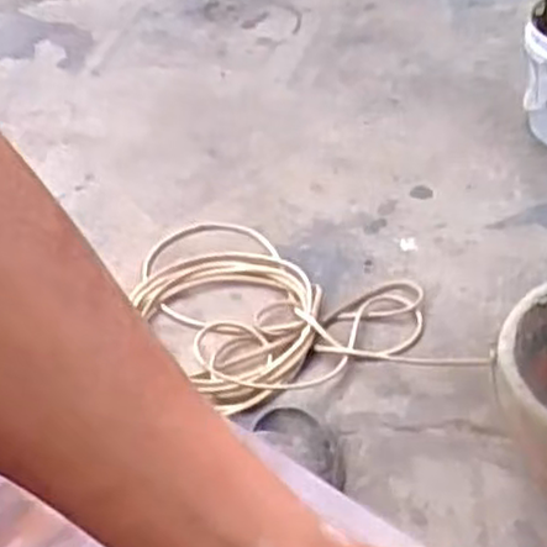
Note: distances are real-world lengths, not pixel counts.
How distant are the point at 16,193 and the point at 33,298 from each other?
39mm

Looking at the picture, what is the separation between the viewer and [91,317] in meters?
0.345

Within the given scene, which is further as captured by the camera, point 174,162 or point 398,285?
point 174,162

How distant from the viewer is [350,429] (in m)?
1.051

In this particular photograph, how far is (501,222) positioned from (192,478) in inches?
39.26

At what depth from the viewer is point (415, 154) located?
1431mm

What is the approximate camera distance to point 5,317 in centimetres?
32.7

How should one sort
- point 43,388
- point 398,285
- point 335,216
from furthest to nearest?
point 335,216, point 398,285, point 43,388

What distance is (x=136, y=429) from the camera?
34.1 cm

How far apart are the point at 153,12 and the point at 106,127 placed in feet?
1.519

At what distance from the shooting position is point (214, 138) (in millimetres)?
1575

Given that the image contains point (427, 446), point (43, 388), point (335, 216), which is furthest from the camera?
point (335, 216)

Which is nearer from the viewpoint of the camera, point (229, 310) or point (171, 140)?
point (229, 310)

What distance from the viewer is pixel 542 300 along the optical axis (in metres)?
0.920

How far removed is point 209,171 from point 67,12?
0.835 meters

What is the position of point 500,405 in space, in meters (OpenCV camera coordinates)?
(0.265, 0.154, 1.039)

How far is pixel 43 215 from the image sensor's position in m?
0.346

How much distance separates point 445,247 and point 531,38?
336 millimetres

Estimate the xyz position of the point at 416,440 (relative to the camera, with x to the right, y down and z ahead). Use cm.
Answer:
(16.6, 19.3, 103.1)

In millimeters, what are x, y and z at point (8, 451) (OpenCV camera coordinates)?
(-101, 68, 343)

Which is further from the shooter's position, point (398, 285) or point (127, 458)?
point (398, 285)

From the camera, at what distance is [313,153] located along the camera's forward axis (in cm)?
145.5

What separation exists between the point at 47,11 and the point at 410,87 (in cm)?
98.6
